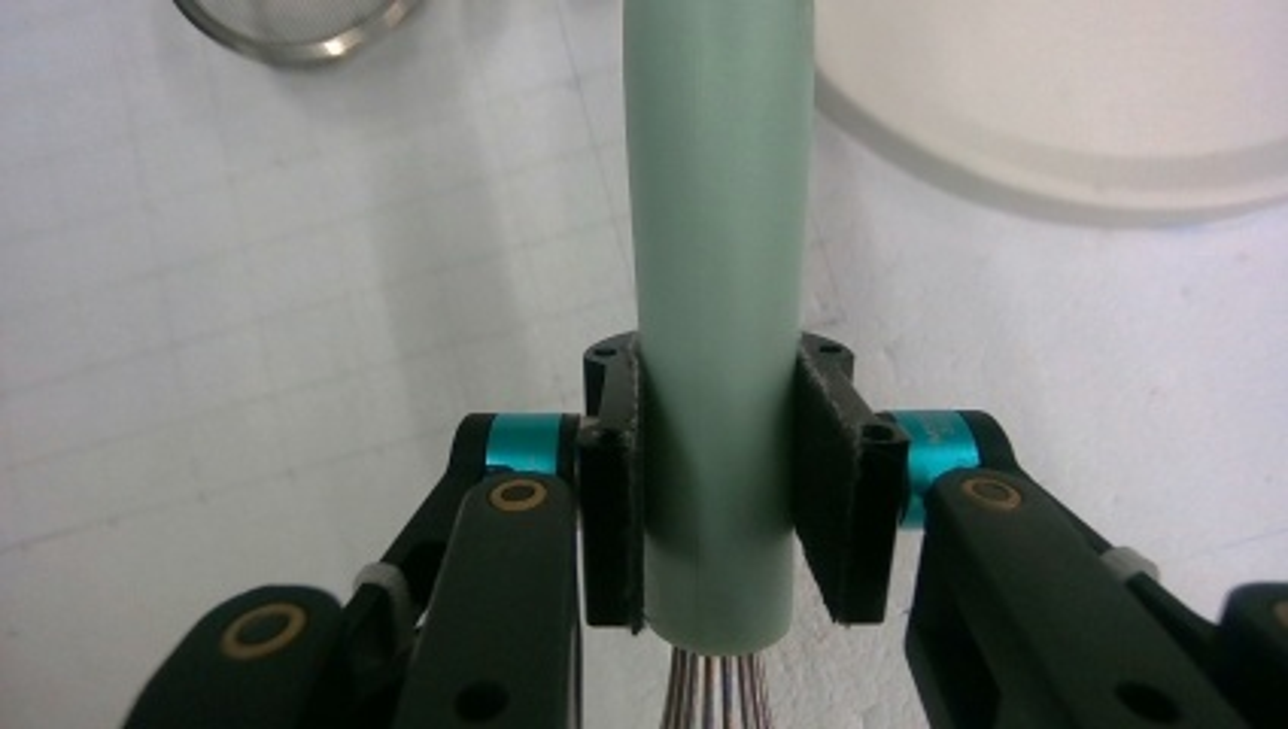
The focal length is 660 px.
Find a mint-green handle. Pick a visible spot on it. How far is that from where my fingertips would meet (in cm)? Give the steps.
Where the fingertips would meet: pixel (696, 401), depth ≈ 11.2 cm
Mint-green handle: pixel (718, 53), depth ≈ 7.8 cm
Forward = object depth − fingertip depth = 7.8 − 11.2 = -3.4 cm
Right of the fingertips ≈ 0.0 cm
Down from the fingertips ≈ -4.3 cm
Distance = √(forward² + right² + down²) = √((-3.4)² + 0.0² + (-4.3)²) = 5.5 cm
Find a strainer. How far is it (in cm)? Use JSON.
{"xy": [284, 31], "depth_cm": 17.7}
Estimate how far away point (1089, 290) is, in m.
0.159
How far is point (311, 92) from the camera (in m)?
0.175
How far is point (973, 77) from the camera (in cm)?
15.3
